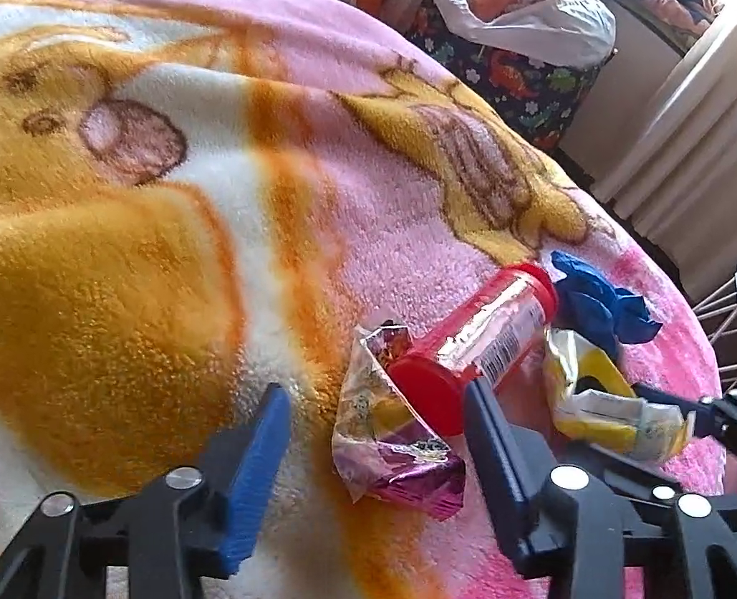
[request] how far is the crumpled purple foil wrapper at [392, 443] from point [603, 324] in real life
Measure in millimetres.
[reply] ~132 mm
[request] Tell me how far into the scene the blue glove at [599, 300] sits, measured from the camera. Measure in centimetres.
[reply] ~19.9 cm
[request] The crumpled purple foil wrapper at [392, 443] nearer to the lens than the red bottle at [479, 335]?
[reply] yep
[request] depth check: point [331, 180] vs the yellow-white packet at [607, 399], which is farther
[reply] point [331, 180]
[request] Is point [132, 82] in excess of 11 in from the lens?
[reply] nope
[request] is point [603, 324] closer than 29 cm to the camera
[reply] yep
